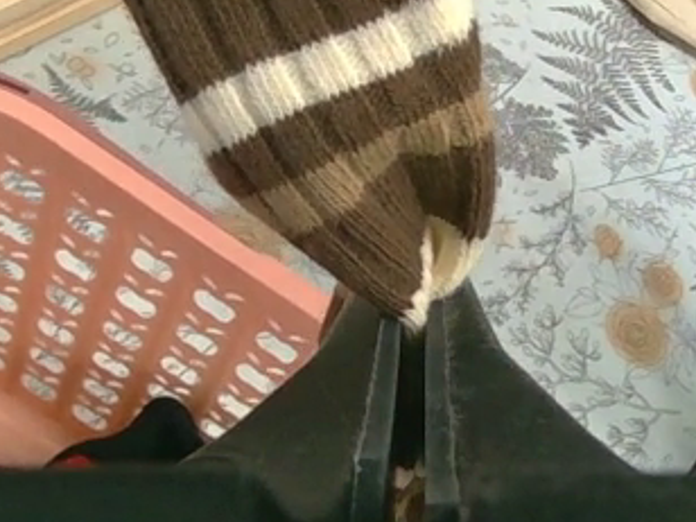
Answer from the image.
| estimated depth of the spot at (x=82, y=358) | 35.2 cm |
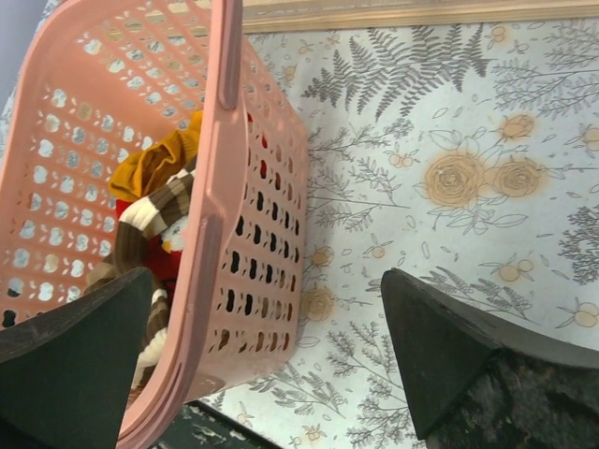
| estimated depth of the spot at (x=249, y=112) | 25.3 cm |
